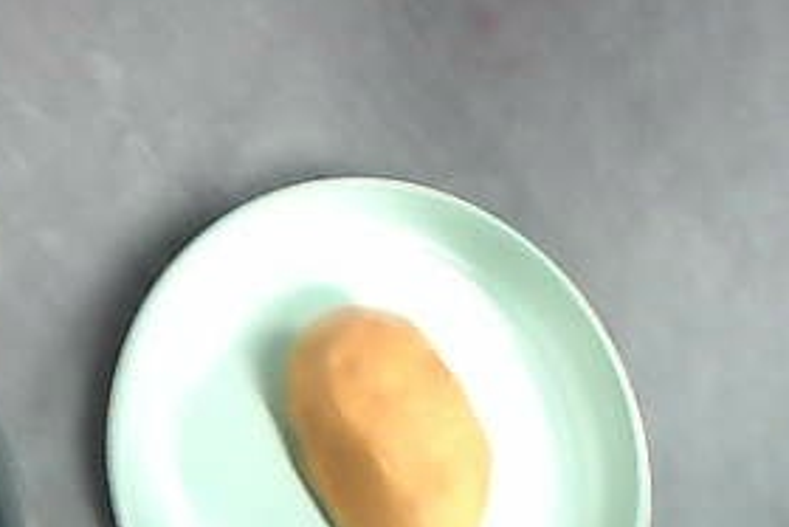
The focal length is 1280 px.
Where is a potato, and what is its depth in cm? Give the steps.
Location: (393, 452)
Edges: (307, 481), (467, 397)
Span in pixels = sqrt((467 - 307)**2 + (481 - 397)**2) = 181 px
Real span ~ 6.2 cm
Depth = focal length * real span / span in pixels = 1280 * 6.2 / 181 = 43.8 cm
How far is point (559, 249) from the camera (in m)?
0.520
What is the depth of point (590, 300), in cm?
52.0
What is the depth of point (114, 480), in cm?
42.6
